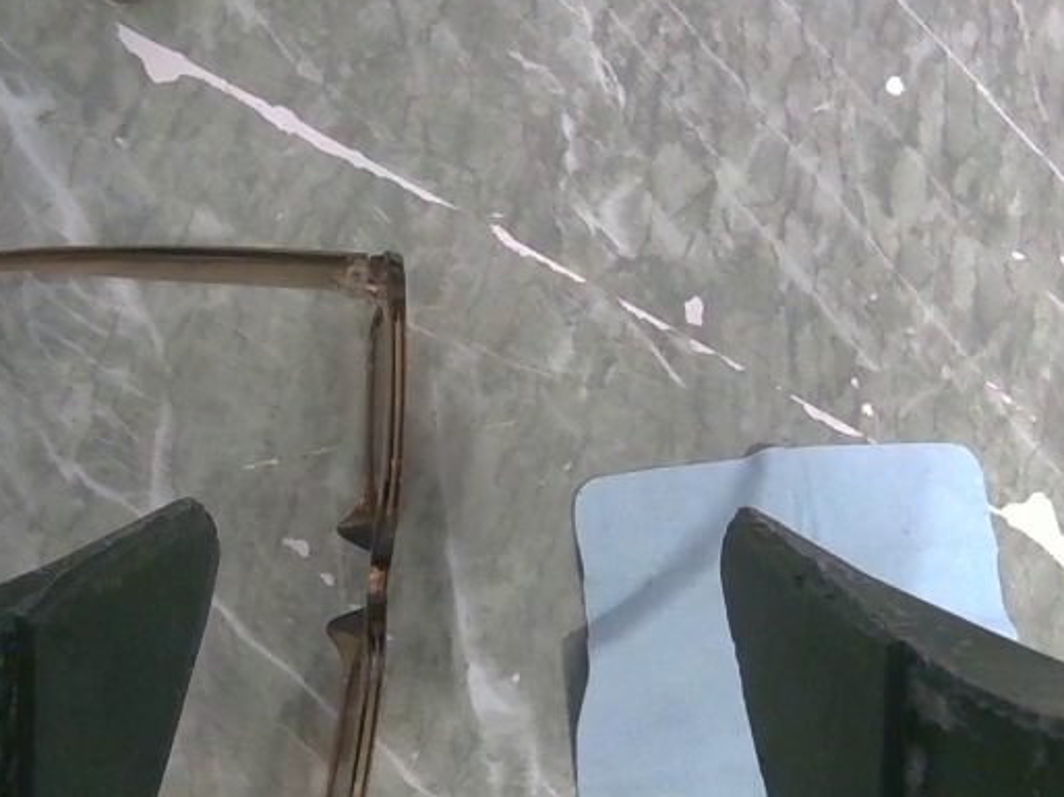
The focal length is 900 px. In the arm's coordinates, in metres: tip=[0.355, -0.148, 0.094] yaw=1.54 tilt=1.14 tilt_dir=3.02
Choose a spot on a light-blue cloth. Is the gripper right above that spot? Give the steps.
Light-blue cloth: pixel (884, 499)
Going straight down, the gripper lands at: (409, 554)
Offset right in the image ≈ 0.138 m
Offset up in the image ≈ 0.019 m
Image right, in the arm's axes = (cos(yaw), sin(yaw)) = (cos(1.54), sin(1.54)) = (0.031, 1.000)
Image up, in the arm's axes = (-sin(yaw), cos(yaw)) = (-1.000, 0.031)
Move = offset right × image right + offset up × image up = 0.138 × (0.031, 1.000) + 0.019 × (-1.000, 0.031) = (-0.015, 0.139) m
New position = tip + move = (0.355, -0.148) + (-0.015, 0.139) = (0.340, -0.009) m
Distance to move = √((-0.015)² + 0.139²) = 0.140 m
Lined up (within 0.02 m)? 0.140 ≥ 0.02, so no
